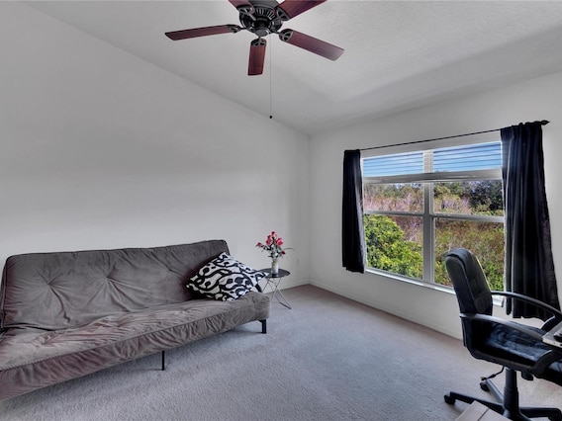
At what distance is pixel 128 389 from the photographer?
2.05 m

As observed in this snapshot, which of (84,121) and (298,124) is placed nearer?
(84,121)

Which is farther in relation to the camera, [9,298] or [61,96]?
[61,96]

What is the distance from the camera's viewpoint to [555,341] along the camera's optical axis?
1255 mm

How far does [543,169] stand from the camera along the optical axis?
7.19ft

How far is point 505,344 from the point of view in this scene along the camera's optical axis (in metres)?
1.66

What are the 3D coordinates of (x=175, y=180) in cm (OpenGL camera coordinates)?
(-122, 35, -339)

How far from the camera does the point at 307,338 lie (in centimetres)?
275

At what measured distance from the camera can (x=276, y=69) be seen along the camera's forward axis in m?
2.85

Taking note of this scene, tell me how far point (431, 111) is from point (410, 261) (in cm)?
162

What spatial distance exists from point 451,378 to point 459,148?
1.98 m

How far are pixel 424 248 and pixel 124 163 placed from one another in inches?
131

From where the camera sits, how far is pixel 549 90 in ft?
7.17

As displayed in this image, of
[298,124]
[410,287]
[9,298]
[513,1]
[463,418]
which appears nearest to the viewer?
[463,418]

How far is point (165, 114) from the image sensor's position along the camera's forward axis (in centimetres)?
332

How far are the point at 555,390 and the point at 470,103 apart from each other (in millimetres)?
2312

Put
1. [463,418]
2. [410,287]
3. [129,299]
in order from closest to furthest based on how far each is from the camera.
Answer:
1. [463,418]
2. [129,299]
3. [410,287]

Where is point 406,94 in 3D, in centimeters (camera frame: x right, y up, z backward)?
(121, 112, -281)

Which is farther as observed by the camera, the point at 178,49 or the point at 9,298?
the point at 178,49

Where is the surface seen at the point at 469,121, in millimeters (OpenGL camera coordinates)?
(1718, 815, -2632)

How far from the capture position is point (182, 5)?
2277 mm

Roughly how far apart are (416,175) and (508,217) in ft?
3.24

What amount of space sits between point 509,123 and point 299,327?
264 centimetres
